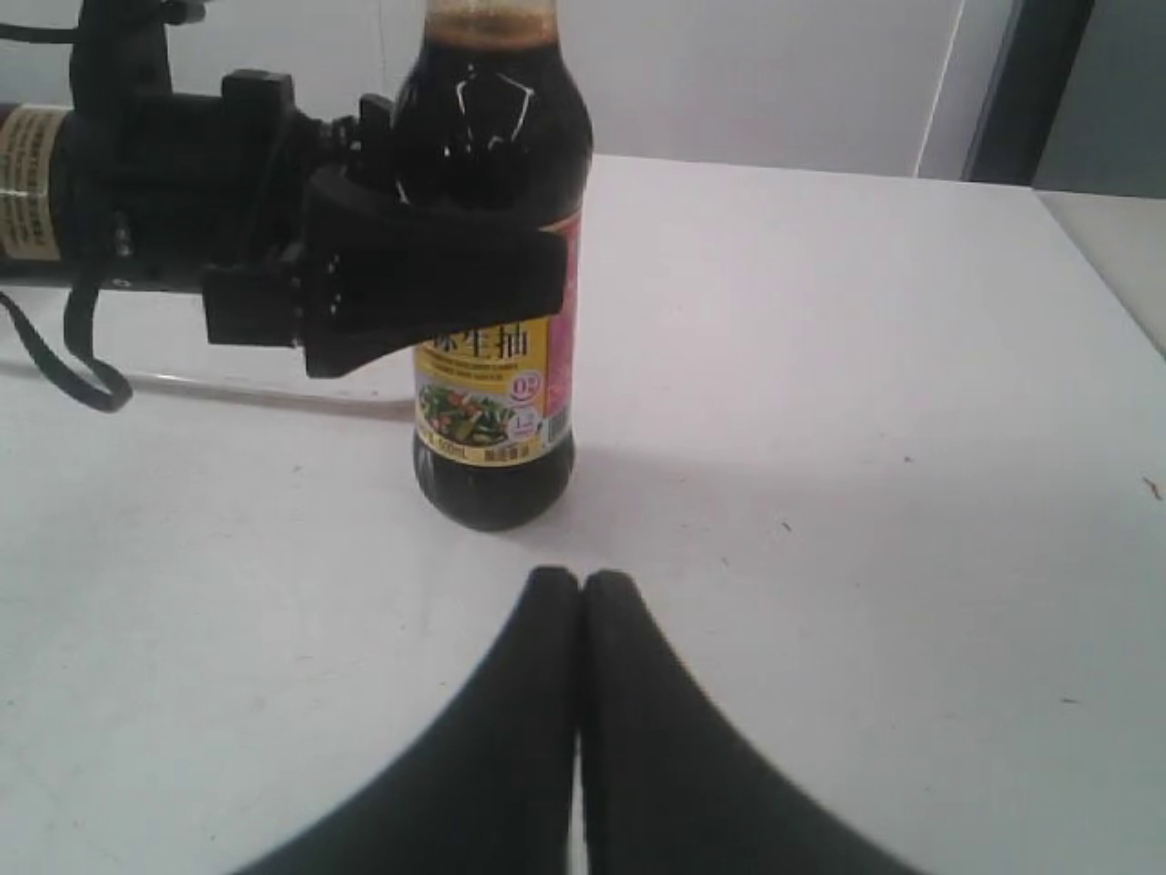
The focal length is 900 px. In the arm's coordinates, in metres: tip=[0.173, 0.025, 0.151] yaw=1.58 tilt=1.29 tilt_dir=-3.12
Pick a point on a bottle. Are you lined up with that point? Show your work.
Bottle: pixel (501, 392)
Where the gripper would land, going straight down: below the picture
Error right in the picture ~ -0.026 m
Error up in the picture ~ 0.167 m
Picture right, in the arm's axes = (cos(yaw), sin(yaw)) = (cos(1.58), sin(1.58)) = (-0.009, 1.000)
Picture up, in the arm's axes = (-sin(yaw), cos(yaw)) = (-1.000, -0.009)
Move = error right * picture right + error up * picture up = -0.026 * (-0.009, 1.000) + 0.167 * (-1.000, -0.009) = (-0.167, -0.028) m
Goal = tip + move = (0.173, 0.025) + (-0.167, -0.028) = (0.006, -0.003) m
Distance to move = sqrt((-0.167)**2 + (-0.028)**2) = 0.169 m
Lined up (within 0.02 m)? 0.169 >= 0.02, so no
